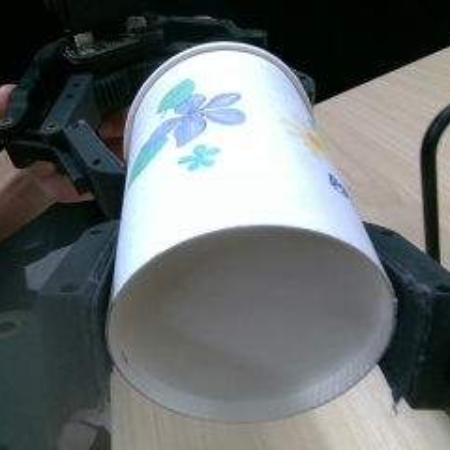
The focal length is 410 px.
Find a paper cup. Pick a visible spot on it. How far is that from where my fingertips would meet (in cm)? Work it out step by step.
Where the fingertips would meet: pixel (232, 248), depth: about 11.2 cm
Paper cup: pixel (254, 304), depth: about 6.5 cm
Forward = object depth - fingertip depth = 6.5 - 11.2 = -4.7 cm
Right of the fingertips: about 0.0 cm
Down from the fingertips: about 0.6 cm
Straight-line distance = sqrt(forward^2 + right^2 + down^2) = sqrt((-4.7)^2 + 0.0^2 + 0.6^2) = 4.7 cm
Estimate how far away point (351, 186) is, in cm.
36.3
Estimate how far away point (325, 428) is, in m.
0.21
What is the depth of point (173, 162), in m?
0.07
